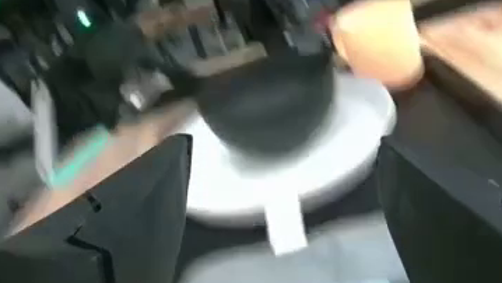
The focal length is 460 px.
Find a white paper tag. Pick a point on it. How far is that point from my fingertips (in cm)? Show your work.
Where the fingertips would meet: pixel (294, 159), depth ≈ 10.9 cm
White paper tag: pixel (285, 226), depth ≈ 34.3 cm
Ahead = object depth - fingertip depth = 34.3 - 10.9 = 23.4 cm
Right of the fingertips ≈ 1.6 cm
Down from the fingertips ≈ 9.0 cm
Total distance = √(ahead² + right² + down²) = √(23.4² + 1.6² + 9.0²) = 25.1 cm
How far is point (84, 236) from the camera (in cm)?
6.2
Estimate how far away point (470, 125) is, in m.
0.420
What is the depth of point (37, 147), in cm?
68.3
